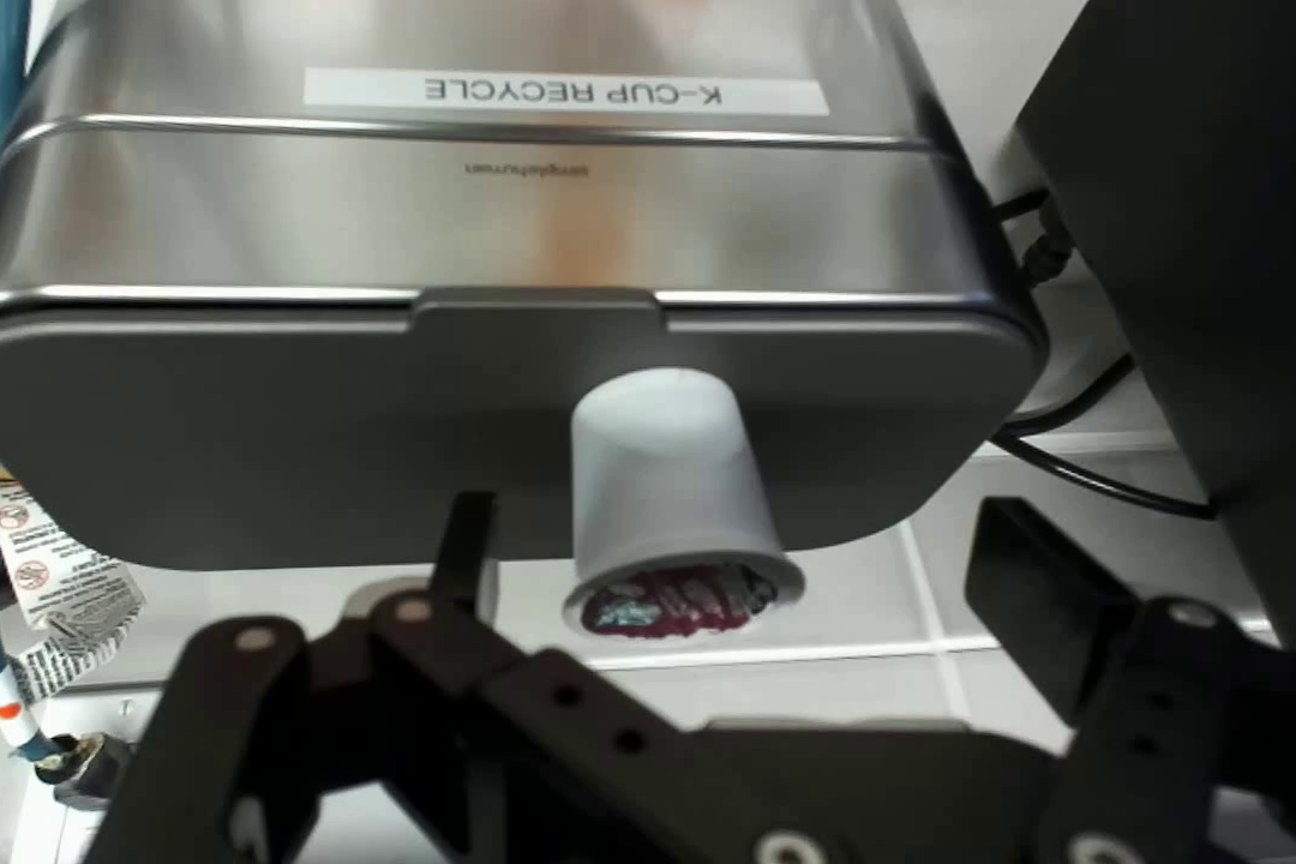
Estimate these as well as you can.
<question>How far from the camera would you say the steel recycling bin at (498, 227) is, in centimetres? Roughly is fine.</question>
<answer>It's about 18 cm away.</answer>
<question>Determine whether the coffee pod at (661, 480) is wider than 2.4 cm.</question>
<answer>yes</answer>
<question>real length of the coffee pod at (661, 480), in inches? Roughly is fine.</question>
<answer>Probably 2 in.</answer>
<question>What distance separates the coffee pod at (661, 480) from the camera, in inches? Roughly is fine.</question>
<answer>7 in or so.</answer>
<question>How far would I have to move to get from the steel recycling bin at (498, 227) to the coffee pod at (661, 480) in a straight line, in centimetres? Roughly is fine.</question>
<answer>The distance is about 6 cm.</answer>
